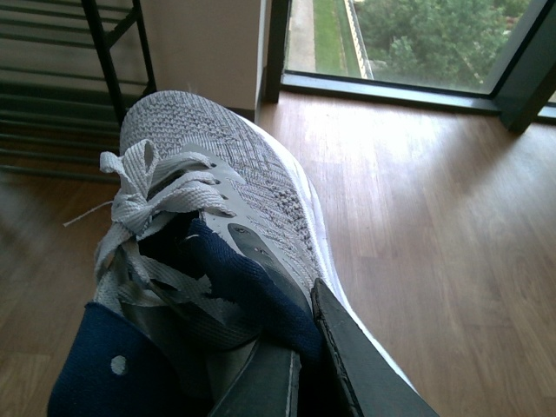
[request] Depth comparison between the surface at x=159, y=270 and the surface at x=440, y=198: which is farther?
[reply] The surface at x=440, y=198.
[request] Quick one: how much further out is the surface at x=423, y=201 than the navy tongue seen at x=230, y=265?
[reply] 86.0 cm.
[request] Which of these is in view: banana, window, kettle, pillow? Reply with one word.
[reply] Window
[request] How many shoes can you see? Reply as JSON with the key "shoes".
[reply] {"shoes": 1}
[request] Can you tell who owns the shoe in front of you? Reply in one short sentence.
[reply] I can't tell who owns the shoe from the photo.
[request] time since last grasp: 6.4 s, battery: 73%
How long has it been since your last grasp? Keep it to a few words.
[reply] 6.4 s
